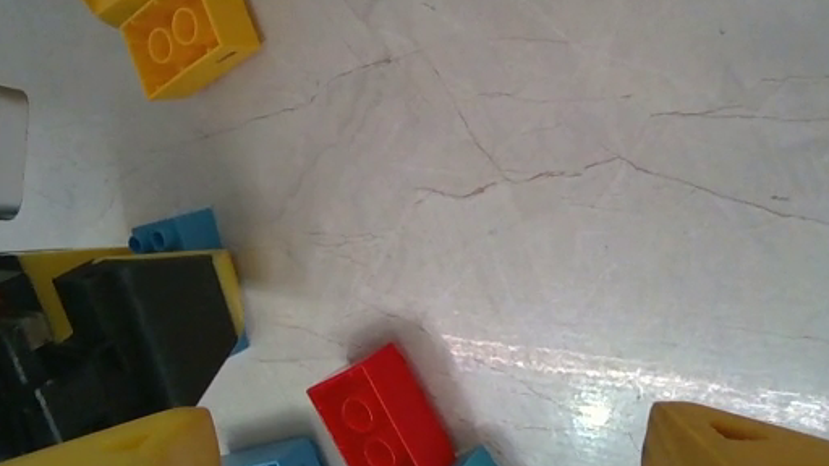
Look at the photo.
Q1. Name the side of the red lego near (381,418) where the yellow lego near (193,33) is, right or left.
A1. left

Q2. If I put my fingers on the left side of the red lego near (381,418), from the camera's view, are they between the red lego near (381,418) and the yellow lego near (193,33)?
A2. yes

